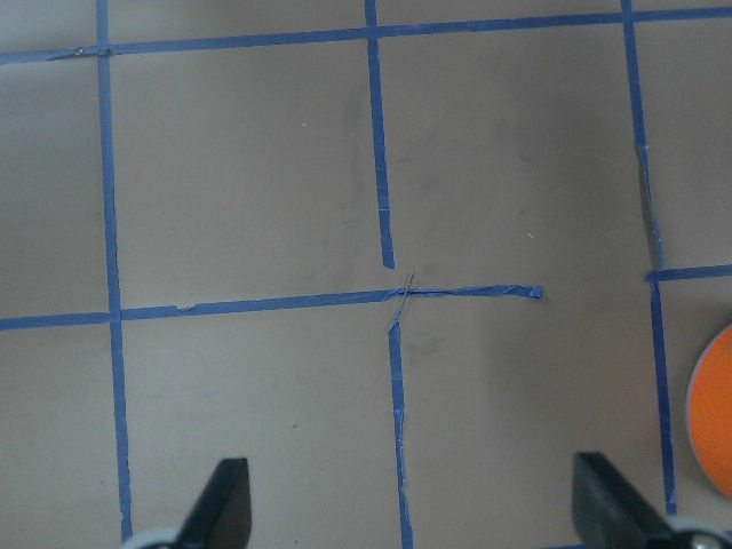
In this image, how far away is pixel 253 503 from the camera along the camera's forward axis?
467 millimetres

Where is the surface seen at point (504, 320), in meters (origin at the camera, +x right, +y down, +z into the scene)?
(0.123, 0.040, 0.475)

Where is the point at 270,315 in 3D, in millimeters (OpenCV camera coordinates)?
(-86, 34, 471)

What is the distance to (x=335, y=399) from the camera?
1.543 ft

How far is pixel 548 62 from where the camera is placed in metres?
0.480

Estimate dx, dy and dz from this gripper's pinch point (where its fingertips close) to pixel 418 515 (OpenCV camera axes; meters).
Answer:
(0.033, 0.154, 0.309)

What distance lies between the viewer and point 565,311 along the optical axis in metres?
0.476

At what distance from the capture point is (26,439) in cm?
46.3

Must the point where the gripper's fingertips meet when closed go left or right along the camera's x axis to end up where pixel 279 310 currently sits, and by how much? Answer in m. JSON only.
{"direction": "left", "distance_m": 0.090}

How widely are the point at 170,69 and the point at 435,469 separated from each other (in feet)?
1.401

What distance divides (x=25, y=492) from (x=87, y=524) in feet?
0.200

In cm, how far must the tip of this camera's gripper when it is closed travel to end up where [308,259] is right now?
32.7

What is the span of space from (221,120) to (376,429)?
0.308 metres

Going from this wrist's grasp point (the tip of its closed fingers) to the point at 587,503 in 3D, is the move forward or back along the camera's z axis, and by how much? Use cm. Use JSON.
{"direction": "back", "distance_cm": 2.4}

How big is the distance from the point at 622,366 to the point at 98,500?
479 mm

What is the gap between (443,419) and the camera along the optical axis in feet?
1.548

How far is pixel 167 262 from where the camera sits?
47.0 centimetres

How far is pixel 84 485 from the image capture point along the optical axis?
0.464 m

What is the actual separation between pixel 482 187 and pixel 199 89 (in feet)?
0.876

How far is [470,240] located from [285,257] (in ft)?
0.545

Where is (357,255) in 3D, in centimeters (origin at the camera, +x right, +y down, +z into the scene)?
(-0.9, -1.8, 47.3)

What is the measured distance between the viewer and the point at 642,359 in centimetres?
47.6
